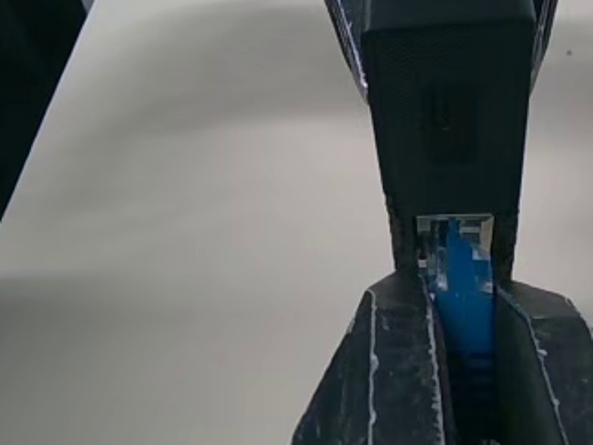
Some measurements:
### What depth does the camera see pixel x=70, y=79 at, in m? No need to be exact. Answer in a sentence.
The depth of pixel x=70, y=79 is 0.36 m.

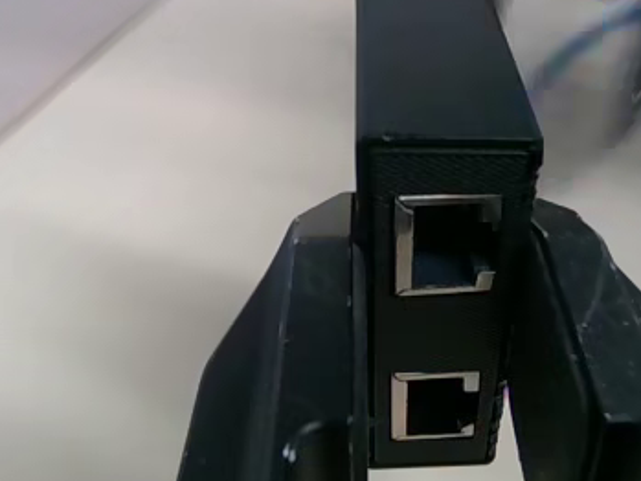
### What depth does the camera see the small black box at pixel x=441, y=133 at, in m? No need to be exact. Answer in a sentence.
The depth of the small black box at pixel x=441, y=133 is 0.07 m.

